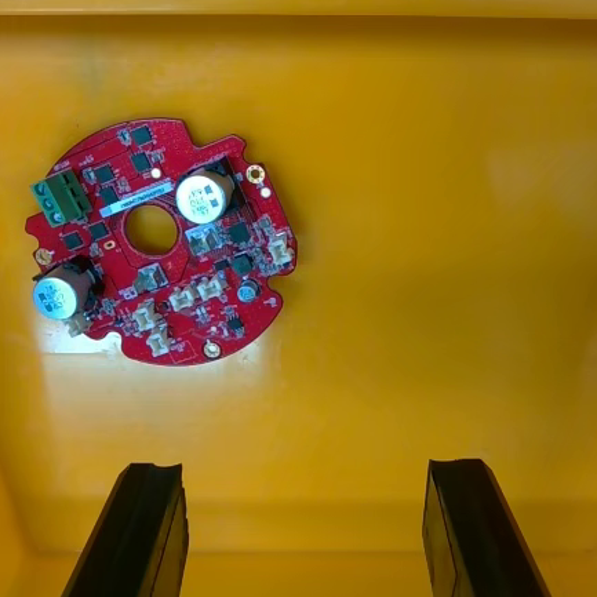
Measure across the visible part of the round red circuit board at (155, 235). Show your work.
Actual size ≈ 9.1 cm
Endpoints: (110, 126), (207, 361)
Size in pixels = √((207 − 110)² + (361 − 126)²) = 254 px
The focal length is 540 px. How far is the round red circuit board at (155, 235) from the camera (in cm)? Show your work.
Depth = focal length × actual size ÷ size in pixels = 540 × 9.1 ÷ 254 = 19.3 cm
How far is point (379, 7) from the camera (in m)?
0.103
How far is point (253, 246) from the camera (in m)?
0.186
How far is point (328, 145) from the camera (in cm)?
18.2
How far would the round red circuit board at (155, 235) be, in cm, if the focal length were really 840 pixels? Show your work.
Depth = focal length × actual size ÷ size in pixels = 840 × 9.1 ÷ 254 = 30.1 cm
